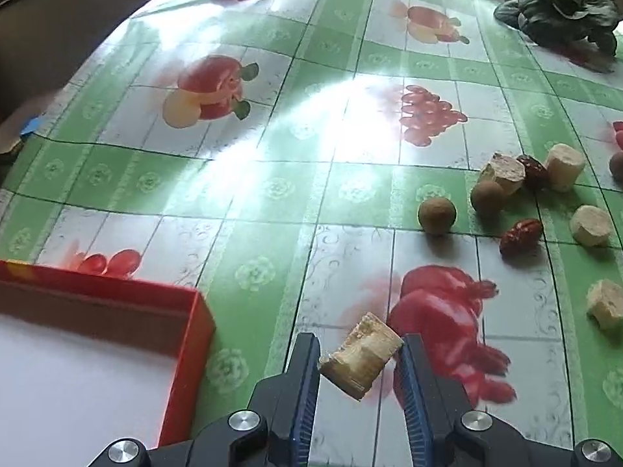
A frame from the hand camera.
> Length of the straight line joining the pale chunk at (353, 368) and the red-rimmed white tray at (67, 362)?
around 171 millimeters
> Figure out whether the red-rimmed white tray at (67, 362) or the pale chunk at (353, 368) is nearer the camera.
the pale chunk
